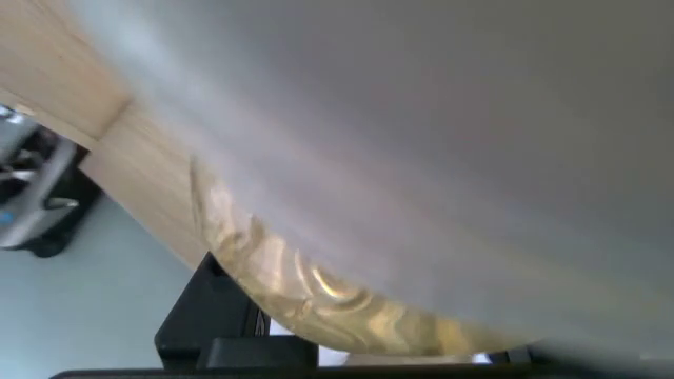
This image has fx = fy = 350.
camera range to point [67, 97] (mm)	520
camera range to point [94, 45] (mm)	516
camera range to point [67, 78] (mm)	511
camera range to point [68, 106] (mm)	526
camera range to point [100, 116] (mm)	562
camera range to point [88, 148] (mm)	531
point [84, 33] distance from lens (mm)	498
